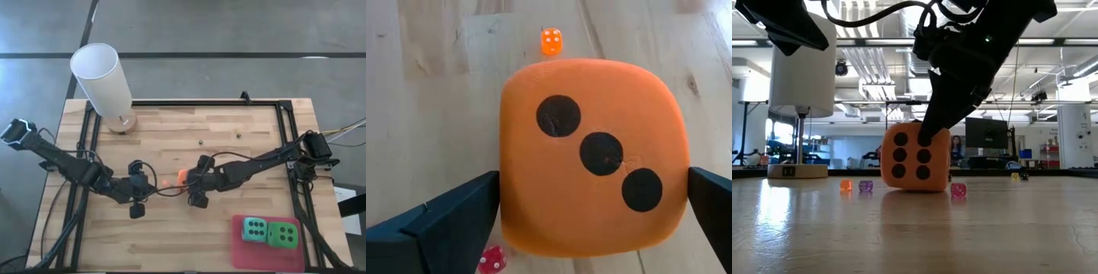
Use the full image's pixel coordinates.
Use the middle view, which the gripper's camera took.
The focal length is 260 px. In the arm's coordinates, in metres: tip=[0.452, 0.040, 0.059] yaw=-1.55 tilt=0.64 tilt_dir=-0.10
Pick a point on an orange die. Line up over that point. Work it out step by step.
Orange die: at (592, 157)
Where the gripper would land: (600, 183)
Offset right in the picture ≈ -0.005 m
Offset up in the picture ≈ 0.009 m
Picture right, in the arm's axes = (cos(yaw), sin(yaw)) = (cos(-1.55), sin(-1.55)) = (0.021, -1.000)
Picture up, in the arm's axes = (-sin(yaw), cos(yaw)) = (1.000, 0.021)
Move = offset right * picture right + offset up * picture up = -0.005 * (0.021, -1.000) + 0.009 * (1.000, 0.021) = (0.009, 0.005) m
New position = tip + move = (0.452, 0.040) + (0.009, 0.005) = (0.461, 0.045) m
Length of the move = sqrt(0.009^2 + 0.005^2) = 0.010 m
Lined up already (within 0.02 m)? 0.010 < 0.02, so yes
